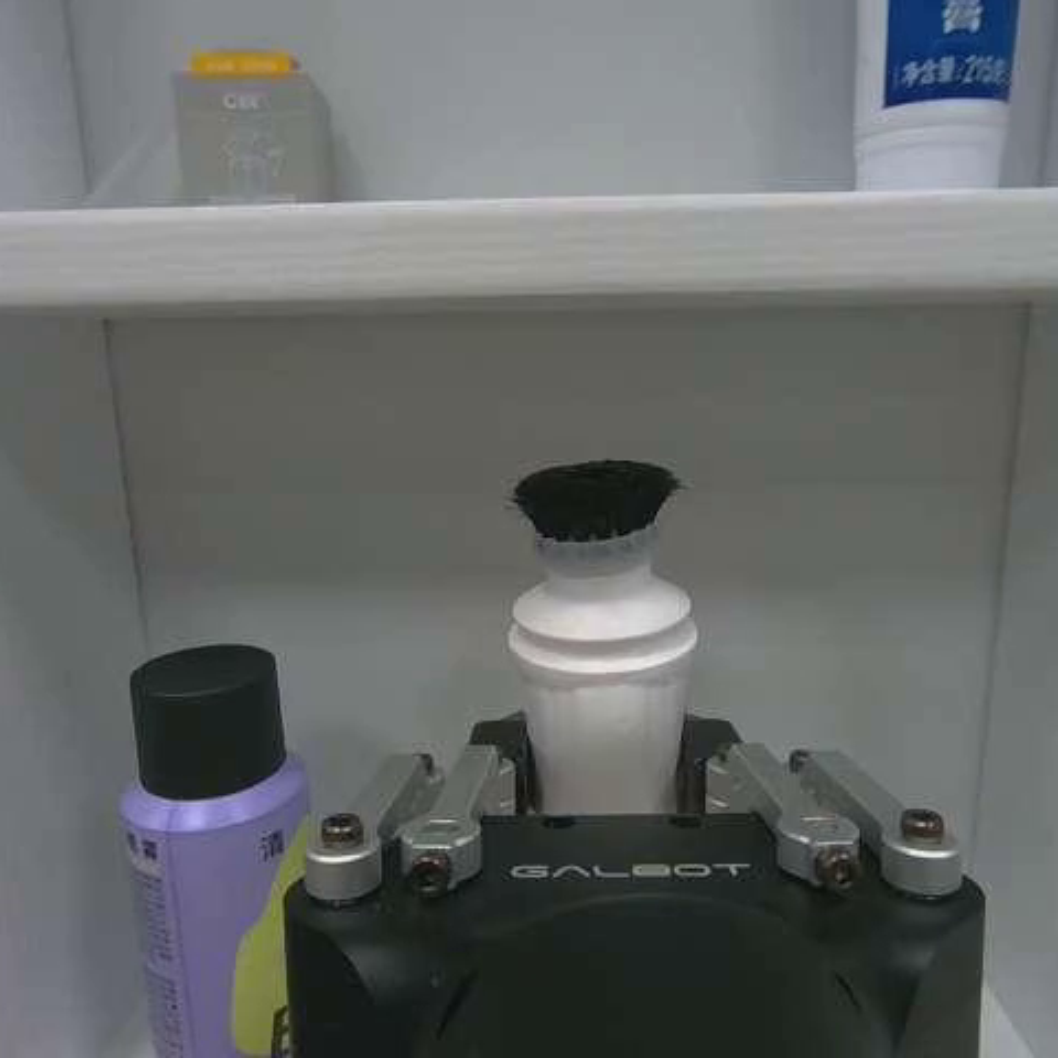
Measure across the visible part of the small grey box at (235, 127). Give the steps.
Real size ≈ 3.5 cm
Opposite edges: (177, 127), (329, 127)
Size in the image = 329 - 177 = 152 px
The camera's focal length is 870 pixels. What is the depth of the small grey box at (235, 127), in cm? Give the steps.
Depth = focal length * real size / size in the image = 870 * 3.5 / 152 = 20.0 cm
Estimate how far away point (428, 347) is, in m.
0.26
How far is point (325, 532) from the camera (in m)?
0.27
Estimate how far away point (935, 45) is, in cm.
18.6
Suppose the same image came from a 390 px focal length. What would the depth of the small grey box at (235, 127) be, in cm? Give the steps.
Depth = focal length * real size / size in the image = 390 * 3.5 / 152 = 9.0 cm
